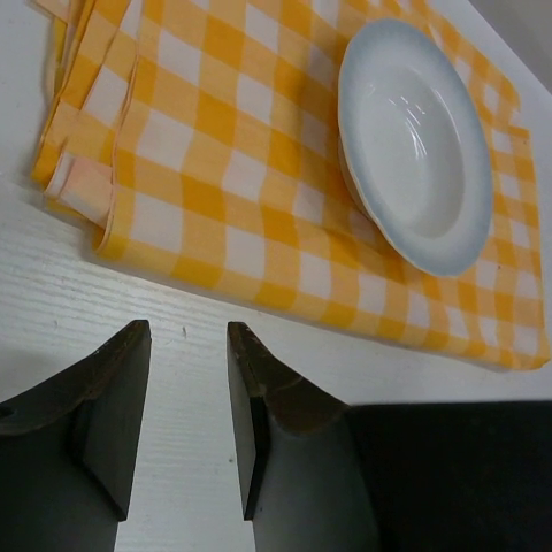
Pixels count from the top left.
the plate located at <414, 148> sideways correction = Right: 166 millimeters.
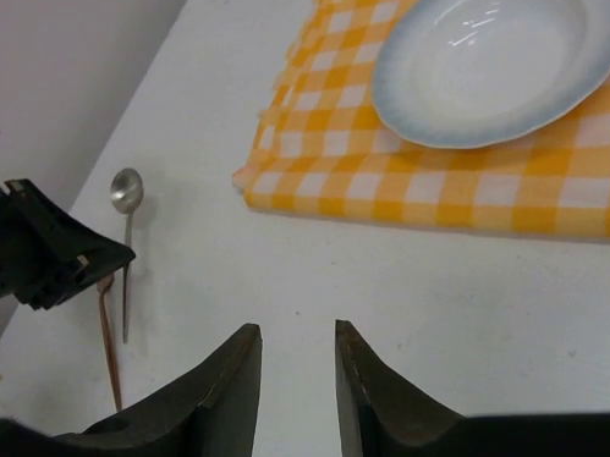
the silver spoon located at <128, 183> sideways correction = Left: 199 millimeters.
